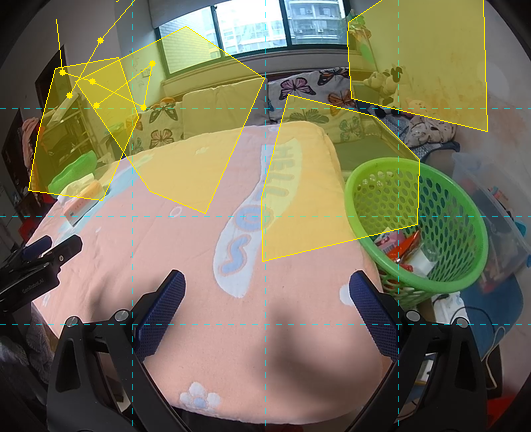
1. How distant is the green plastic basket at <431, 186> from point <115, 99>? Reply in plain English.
The estimated distance from the green plastic basket at <431, 186> to point <115, 99> is 214.4 centimeters.
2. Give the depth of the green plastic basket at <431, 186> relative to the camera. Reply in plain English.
The green plastic basket at <431, 186> has a depth from the camera of 30.7 centimeters.
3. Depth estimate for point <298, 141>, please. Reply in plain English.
Seen from the camera, point <298, 141> lies at a depth of 47.4 centimeters.
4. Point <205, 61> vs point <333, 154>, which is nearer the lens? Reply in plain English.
The nearer to the camera, of point <205, 61> and point <333, 154>, is point <333, 154>.
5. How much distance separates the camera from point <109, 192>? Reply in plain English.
The z-distance from the camera to point <109, 192> is 48.3 centimeters.
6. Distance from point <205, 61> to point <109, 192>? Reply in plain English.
A string stretched from point <109, 192> to point <205, 61> would measure 194.9 centimeters.
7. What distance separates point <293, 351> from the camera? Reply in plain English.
Point <293, 351> has a depth from the camera of 15.2 centimeters.
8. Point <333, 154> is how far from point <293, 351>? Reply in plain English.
The Euclidean distance from point <293, 351> to point <333, 154> measures 39.2 centimeters.
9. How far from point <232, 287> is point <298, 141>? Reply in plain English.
As the crow flies, point <298, 141> to point <232, 287> is 38.2 centimeters.
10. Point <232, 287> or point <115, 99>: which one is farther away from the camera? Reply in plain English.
Of point <232, 287> and point <115, 99>, the more remote from the camera is point <115, 99>.
